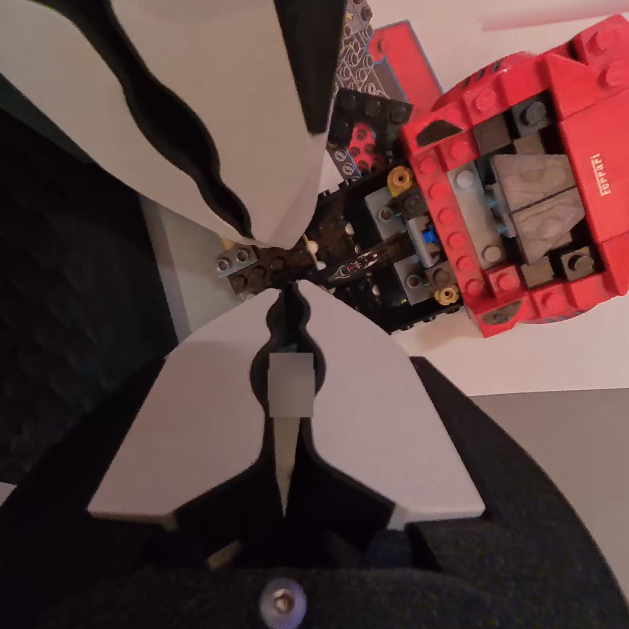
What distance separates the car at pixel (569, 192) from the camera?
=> 11.0 centimeters
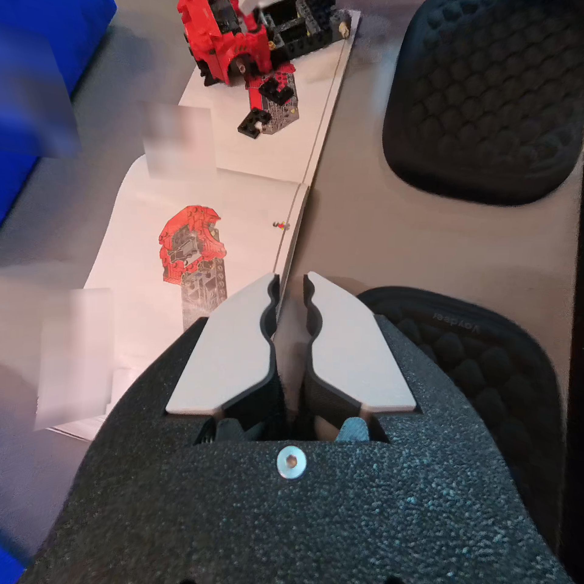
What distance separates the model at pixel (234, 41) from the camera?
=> 17.9 centimeters
